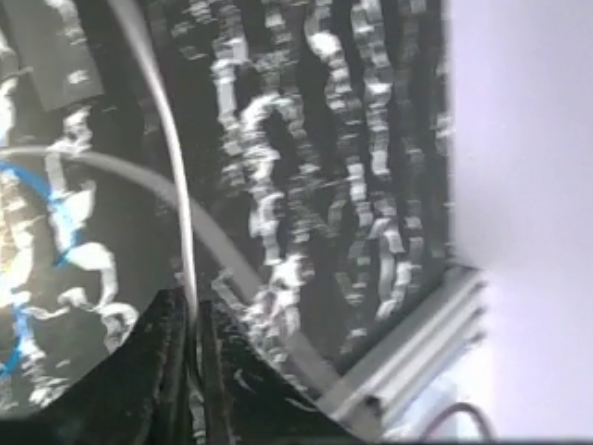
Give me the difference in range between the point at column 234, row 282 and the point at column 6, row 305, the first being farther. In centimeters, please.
13.0cm.
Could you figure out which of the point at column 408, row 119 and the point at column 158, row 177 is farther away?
The point at column 408, row 119.
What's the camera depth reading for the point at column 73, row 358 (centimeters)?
34.6cm.
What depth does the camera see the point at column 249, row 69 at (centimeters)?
41.9cm.
